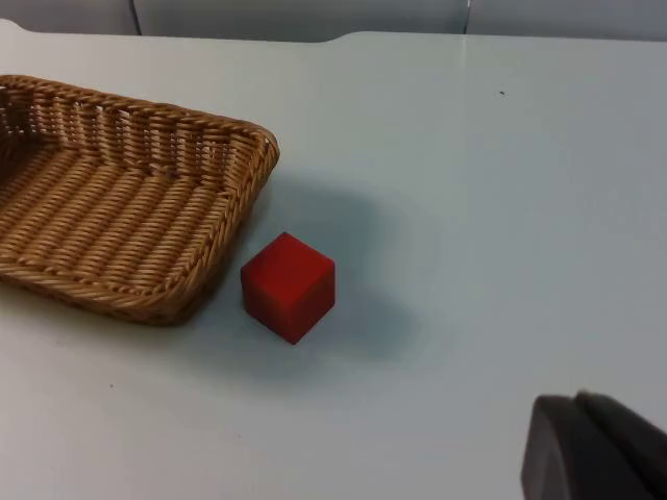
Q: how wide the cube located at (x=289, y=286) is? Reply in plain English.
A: The cube located at (x=289, y=286): about 6.9 cm.
